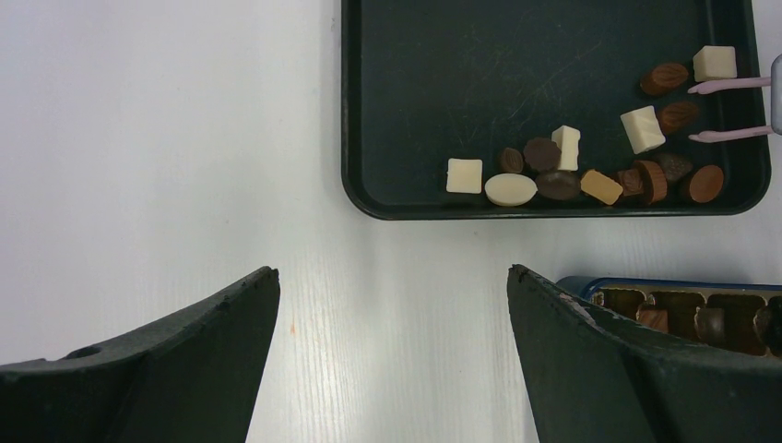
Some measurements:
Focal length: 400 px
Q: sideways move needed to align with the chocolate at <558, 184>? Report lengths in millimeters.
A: right by 131
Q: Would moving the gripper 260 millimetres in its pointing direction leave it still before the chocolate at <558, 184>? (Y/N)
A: N
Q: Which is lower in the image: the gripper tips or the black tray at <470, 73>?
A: the gripper tips
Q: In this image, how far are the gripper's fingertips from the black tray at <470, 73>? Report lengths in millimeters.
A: 254
